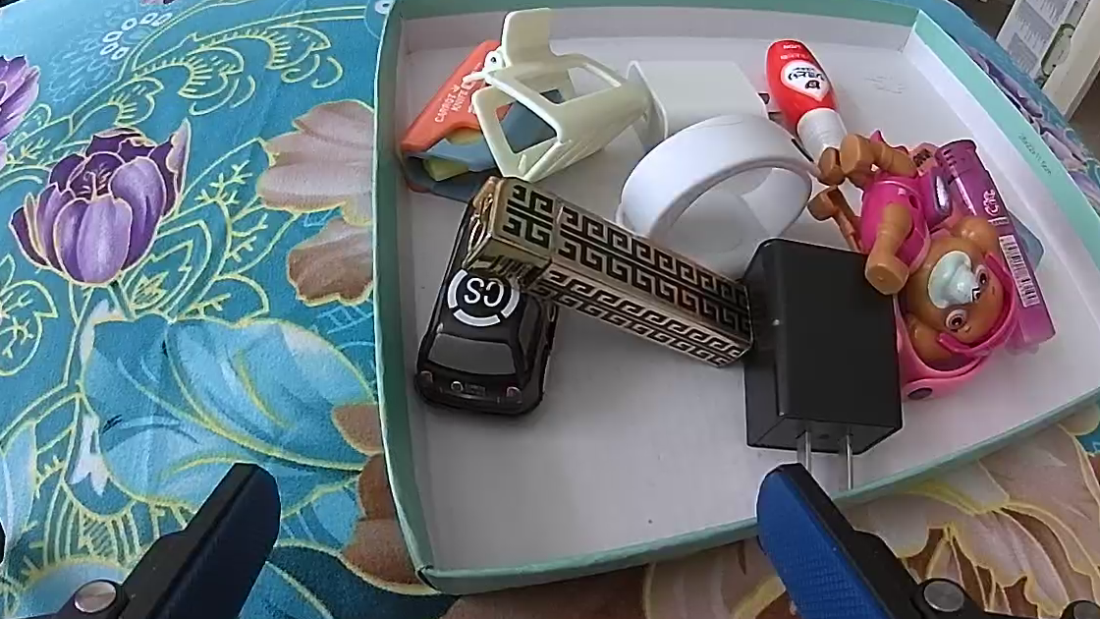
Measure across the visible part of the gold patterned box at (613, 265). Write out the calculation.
True span ≈ 2.3 cm
Edge pixels: (594, 317), (626, 231)
Apparent span = √((626 − 594)² + (317 − 231)²) = 92 px
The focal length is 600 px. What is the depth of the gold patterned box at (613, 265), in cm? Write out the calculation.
Depth = focal length × true span / apparent span = 600 × 2.3 / 92 = 15.0 cm
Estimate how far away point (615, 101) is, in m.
0.183
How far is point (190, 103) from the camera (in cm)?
23.8
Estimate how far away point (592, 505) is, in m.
0.143
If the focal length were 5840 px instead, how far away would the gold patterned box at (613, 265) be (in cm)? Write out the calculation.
Depth = focal length × true span / apparent span = 5840 × 2.3 / 92 = 146.0 cm
